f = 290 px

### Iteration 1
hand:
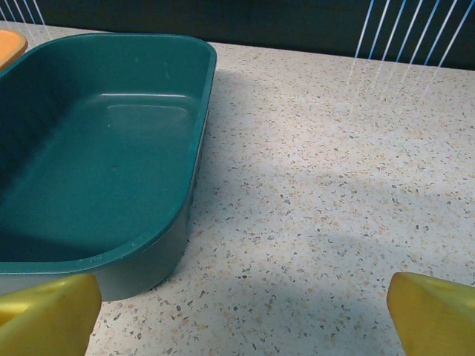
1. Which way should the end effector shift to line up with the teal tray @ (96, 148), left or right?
left

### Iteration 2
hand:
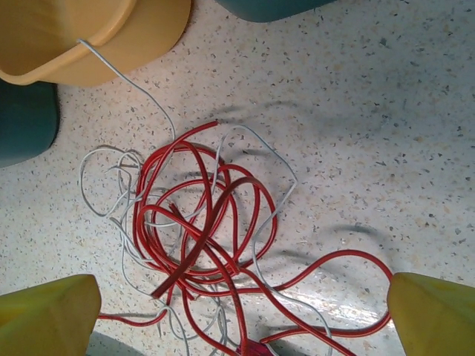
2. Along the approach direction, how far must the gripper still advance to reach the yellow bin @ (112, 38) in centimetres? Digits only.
12.0

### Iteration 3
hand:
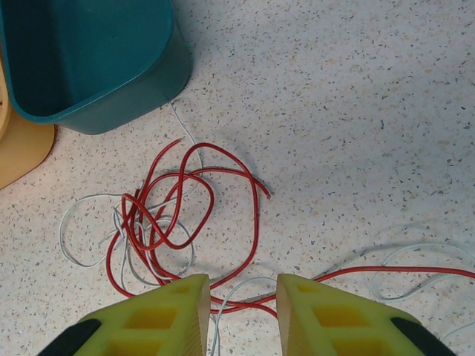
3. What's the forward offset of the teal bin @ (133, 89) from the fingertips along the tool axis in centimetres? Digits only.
17.4

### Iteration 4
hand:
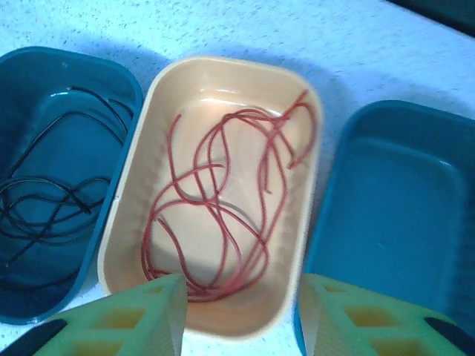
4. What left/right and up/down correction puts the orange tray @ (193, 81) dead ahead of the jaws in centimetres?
left: 4.9 / up: 3.1
